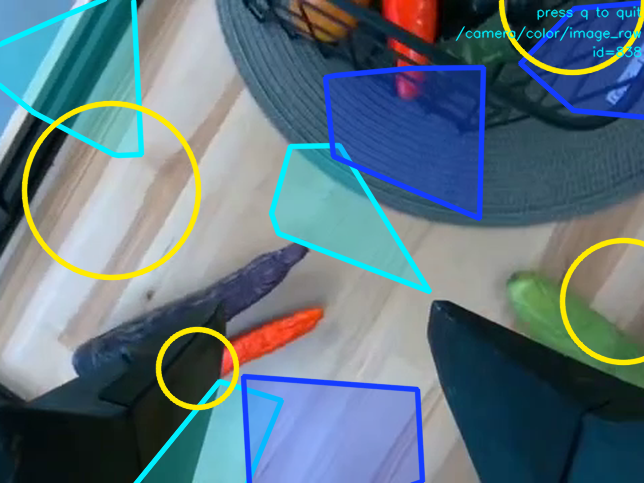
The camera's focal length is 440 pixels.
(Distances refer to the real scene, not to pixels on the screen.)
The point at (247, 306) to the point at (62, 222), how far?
I'd say 5.9 inches.
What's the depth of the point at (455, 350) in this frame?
Roughly 3.7 inches.
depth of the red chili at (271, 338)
Its depth is about 10.8 inches.
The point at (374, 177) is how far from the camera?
The depth is 11.3 inches.
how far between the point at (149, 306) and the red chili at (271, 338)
Approximately 3.6 inches.
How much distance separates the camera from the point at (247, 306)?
I'd estimate 10.6 inches.
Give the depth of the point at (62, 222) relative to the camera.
11.7 inches, roughly.
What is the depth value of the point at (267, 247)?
Roughly 11.4 inches from the viewpoint.
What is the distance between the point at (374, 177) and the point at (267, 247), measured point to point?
I get 3.3 inches.
